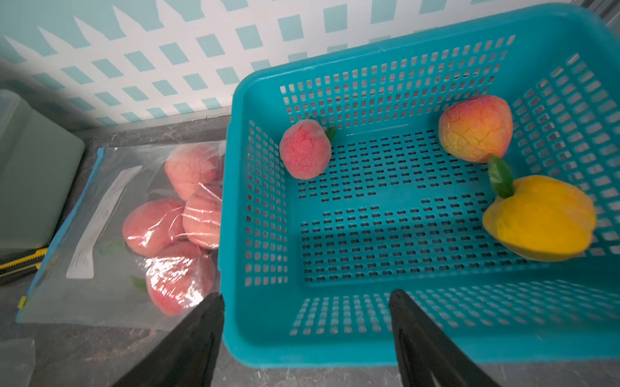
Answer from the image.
(1) Tell me whether the yellow fruit at (541, 222) needs to go down or up in the image to reach the peach at (476, 123).
Solution: up
(2) Assuming the camera doesn't move, which way should the yellow fruit at (541, 222) be pushed sideways so it sits in the horizontal centre of the image?
Solution: left
(3) Horizontally speaking, does the peach at (476, 123) need to move left or right to be in the middle of the image?
Solution: left
(4) Would the blue basket at (352, 234) need to travel left to come in line with the gripper, which stays still? Write 1 for yes and 0 for no.
Solution: 1
